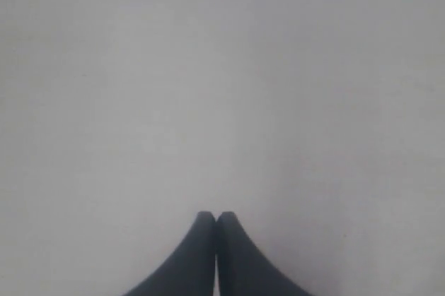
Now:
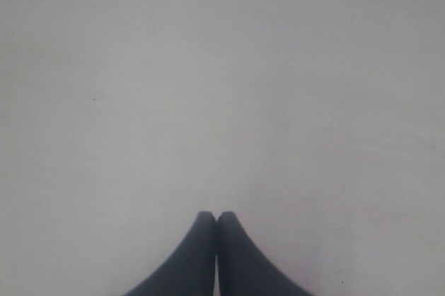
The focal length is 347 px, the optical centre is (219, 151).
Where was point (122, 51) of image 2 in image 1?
[103, 23]
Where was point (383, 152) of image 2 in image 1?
[377, 98]
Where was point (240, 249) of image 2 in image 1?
on the gripper
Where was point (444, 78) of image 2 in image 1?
[440, 11]
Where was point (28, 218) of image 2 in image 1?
[32, 198]
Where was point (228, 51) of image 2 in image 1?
[210, 9]
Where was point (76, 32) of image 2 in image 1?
[55, 8]
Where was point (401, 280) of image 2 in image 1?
[398, 224]
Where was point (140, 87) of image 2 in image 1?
[125, 57]
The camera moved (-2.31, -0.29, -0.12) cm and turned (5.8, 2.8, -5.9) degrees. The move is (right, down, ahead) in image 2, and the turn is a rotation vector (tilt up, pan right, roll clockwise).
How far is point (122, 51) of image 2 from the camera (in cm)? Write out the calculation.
In image 1: (103, 23)
Lens distortion: small
With the camera's turn undone = (103, 23) rotated by (-5.8, -2.8, 5.9) degrees = (100, 48)
Parallax in x = 100 - 122 = -22 px
Pixels from centre = 100 - 219 = -119 px
Depth = (focal length · move right - pixels from centre · move ahead) / parallax = (347 · (-2.31) - (-119) · (-0.12)) / (-22) = (-801.57 - 14.28) / (-22) = -815.85 / (-22) = 37.1 cm
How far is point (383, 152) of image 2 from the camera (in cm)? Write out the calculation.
In image 1: (377, 98)
Lens distortion: small
With the camera's turn undone = (377, 98) rotated by (-5.8, -2.8, 5.9) degrees = (359, 149)
Parallax in x = 359 - 383 = -24 px
Pixels from centre = 359 - 219 = 140 px
Depth = (focal length · move right - pixels from centre · move ahead) / parallax = (347 · (-2.31) - 140 · (-0.12)) / (-24) = (-801.57 - (-16.8)) / (-24) = -784.77 / (-24) = 32.7 cm
